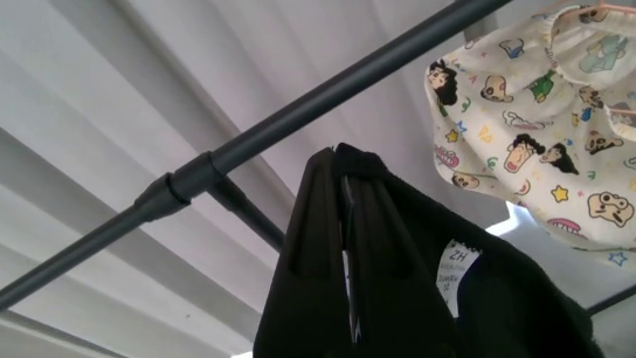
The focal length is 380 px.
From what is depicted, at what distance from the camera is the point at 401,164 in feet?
3.024

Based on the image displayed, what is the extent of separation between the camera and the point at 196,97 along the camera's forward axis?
0.692 m

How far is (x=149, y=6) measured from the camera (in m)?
0.572

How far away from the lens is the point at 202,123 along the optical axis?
0.724 meters

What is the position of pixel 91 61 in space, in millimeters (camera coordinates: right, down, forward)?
(-363, -188, 584)

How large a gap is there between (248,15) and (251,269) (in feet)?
2.155

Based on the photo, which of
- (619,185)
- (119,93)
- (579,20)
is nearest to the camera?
(579,20)

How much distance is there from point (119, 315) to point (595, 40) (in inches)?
44.39

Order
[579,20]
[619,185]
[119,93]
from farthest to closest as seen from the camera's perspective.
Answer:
[119,93], [619,185], [579,20]

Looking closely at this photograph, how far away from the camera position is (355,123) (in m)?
0.808

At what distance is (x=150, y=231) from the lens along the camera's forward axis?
0.840 m

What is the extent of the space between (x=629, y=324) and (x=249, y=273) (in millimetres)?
1010

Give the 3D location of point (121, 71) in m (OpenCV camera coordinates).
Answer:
(-0.328, -0.178, 0.610)

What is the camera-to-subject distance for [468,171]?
0.623 metres

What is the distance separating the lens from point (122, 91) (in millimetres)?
629

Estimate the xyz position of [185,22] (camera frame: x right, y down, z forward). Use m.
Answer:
(-0.215, -0.253, 0.597)

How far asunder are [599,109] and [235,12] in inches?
20.42

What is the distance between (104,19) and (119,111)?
15.6cm

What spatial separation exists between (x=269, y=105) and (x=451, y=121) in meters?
0.337

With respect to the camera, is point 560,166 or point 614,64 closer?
point 614,64

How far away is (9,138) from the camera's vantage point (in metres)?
0.635
